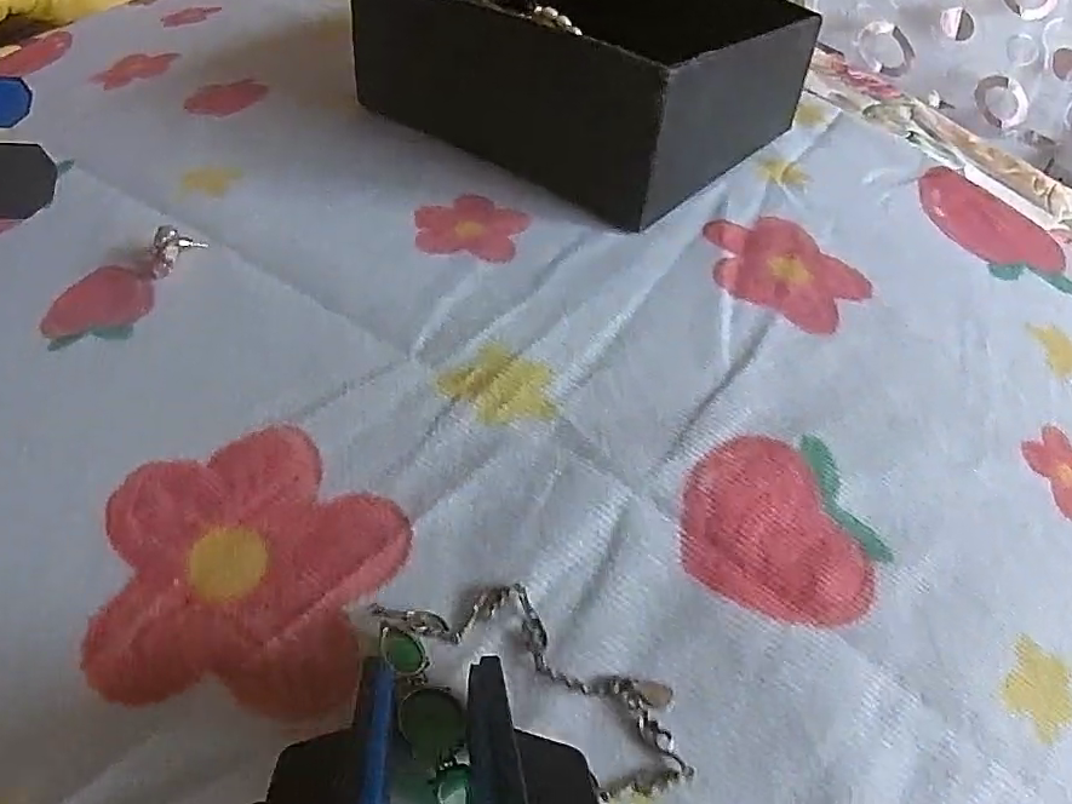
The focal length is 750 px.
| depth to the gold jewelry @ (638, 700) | 0.127 m |
